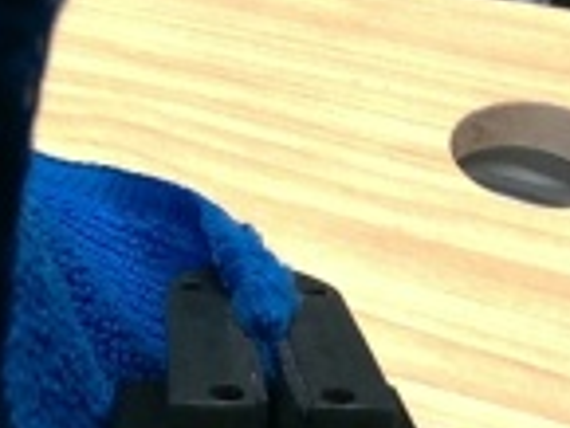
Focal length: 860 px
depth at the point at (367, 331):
21.0 centimetres
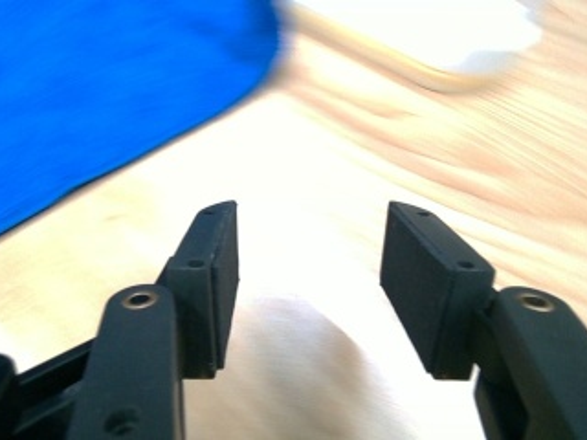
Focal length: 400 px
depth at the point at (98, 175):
16.6 centimetres
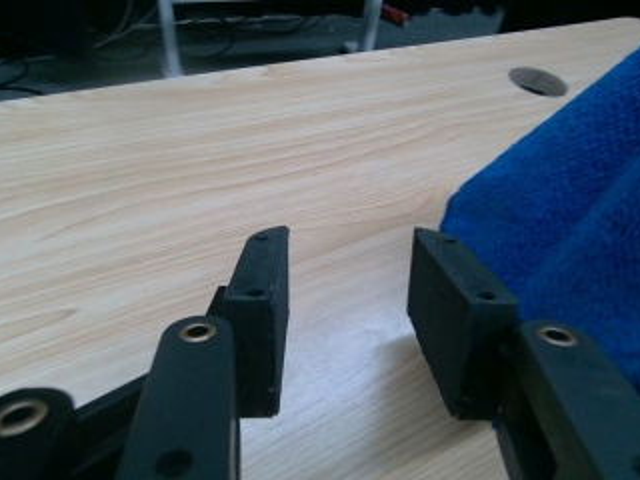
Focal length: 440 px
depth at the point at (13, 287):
18.4 centimetres
